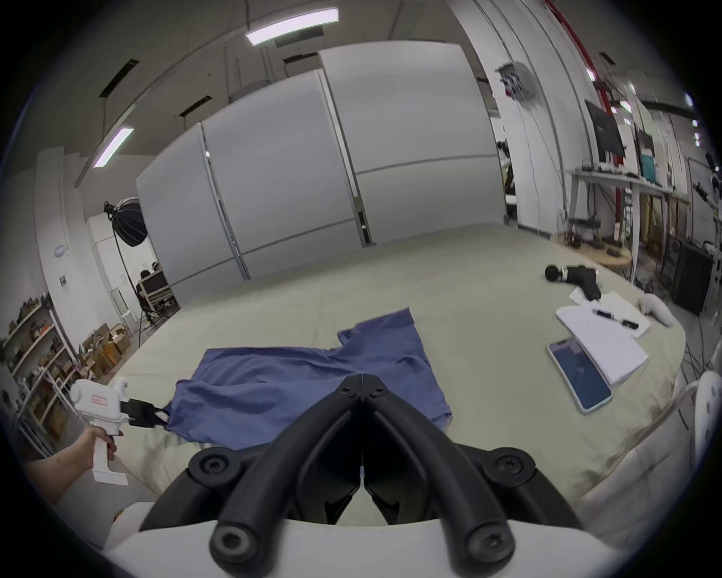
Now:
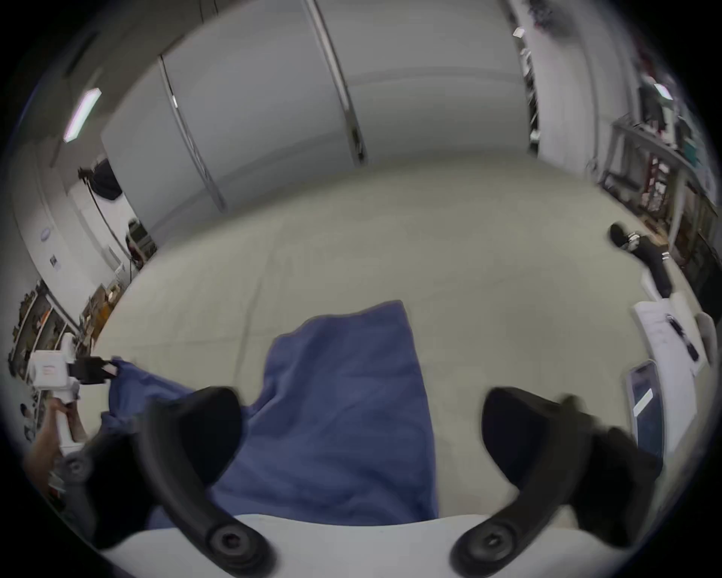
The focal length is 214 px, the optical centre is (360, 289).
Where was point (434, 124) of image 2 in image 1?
[424, 206]
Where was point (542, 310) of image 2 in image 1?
[487, 319]
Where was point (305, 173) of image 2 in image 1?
[320, 250]
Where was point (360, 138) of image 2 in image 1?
[365, 219]
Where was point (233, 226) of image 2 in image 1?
[274, 289]
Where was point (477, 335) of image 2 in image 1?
[449, 334]
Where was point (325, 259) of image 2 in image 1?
[360, 309]
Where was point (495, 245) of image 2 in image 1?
[460, 293]
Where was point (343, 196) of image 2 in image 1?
[362, 271]
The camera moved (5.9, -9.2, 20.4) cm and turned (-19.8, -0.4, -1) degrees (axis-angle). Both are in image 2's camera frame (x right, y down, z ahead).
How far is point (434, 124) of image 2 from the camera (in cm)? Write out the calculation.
In image 1: (424, 206)
Lens distortion: too large to triangulate
Depth ≈ 94.2 cm
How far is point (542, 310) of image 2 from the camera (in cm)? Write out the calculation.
In image 1: (487, 319)
Lens distortion: too large to triangulate
Depth ≈ 18.3 cm
